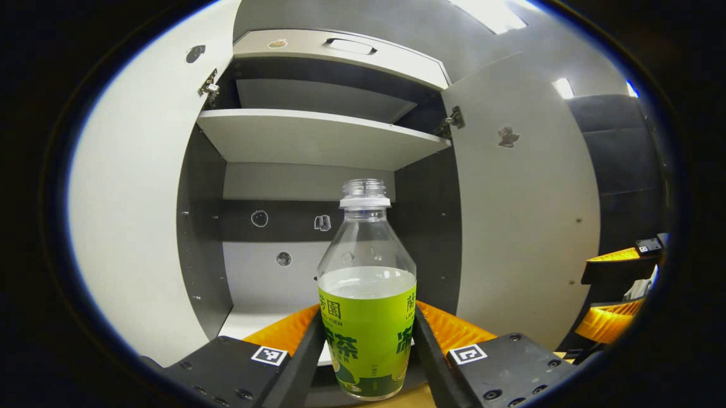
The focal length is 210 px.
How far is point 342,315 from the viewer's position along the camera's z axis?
0.096 meters

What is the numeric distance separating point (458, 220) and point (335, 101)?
466mm

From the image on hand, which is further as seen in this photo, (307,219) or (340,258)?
(307,219)

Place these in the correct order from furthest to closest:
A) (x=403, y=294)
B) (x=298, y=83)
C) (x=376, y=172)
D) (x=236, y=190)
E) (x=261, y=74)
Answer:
(x=376, y=172), (x=236, y=190), (x=298, y=83), (x=261, y=74), (x=403, y=294)

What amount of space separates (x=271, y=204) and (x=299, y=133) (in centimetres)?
23.4

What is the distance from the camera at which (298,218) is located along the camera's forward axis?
50.6cm

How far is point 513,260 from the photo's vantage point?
0.246 metres

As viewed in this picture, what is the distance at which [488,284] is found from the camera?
0.285m

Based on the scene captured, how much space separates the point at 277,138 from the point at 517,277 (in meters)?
0.522

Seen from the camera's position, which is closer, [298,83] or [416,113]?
[298,83]

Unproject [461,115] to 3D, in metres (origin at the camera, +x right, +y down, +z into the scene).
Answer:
(0.206, -0.214, 0.351)

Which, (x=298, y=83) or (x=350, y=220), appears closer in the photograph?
(x=350, y=220)

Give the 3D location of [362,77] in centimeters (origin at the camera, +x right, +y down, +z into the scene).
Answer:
(-0.3, -32.9, 37.5)

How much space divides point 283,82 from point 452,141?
0.423m

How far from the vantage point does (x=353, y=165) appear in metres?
0.568

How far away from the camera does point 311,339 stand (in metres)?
0.087

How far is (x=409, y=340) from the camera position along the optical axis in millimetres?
104

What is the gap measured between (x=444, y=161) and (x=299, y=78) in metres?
0.405

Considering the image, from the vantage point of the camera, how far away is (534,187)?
8.62 inches

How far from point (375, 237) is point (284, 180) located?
1.516 ft

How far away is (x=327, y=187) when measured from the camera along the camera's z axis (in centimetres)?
55.1

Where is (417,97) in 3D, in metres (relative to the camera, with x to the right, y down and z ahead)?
(0.142, -0.321, 0.453)

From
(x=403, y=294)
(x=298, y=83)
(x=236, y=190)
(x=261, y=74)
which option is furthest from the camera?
(x=236, y=190)
